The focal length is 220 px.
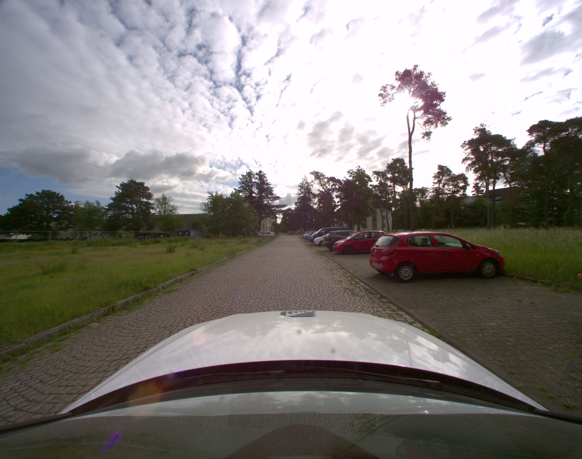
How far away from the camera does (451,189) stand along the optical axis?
218 feet

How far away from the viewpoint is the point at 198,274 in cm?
859

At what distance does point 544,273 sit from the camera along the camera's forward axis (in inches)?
227

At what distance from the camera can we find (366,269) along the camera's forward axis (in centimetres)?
875

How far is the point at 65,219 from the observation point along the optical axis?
2844 inches

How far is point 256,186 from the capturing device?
216ft

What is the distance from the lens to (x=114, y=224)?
206 ft

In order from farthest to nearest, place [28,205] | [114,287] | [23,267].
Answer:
[28,205] → [23,267] → [114,287]

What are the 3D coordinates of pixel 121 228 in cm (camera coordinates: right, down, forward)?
(-5016, 17, 6279)

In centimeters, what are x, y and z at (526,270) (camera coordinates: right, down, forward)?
(670, 122, 629)

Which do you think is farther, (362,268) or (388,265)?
(362,268)

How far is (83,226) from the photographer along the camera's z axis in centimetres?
6905

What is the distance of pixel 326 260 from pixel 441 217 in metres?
74.6

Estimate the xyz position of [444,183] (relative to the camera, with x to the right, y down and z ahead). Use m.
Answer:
(47.02, -13.76, 68.48)

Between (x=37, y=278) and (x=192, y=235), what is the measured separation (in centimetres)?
3478

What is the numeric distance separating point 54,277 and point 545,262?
15.5 m

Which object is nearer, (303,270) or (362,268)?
(303,270)

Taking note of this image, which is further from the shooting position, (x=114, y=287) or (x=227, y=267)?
(x=227, y=267)

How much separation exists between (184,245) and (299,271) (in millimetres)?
19321

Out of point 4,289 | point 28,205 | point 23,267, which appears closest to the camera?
point 4,289

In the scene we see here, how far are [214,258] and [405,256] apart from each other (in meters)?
9.71

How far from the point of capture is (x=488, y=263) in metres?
6.46

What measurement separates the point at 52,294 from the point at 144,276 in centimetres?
190
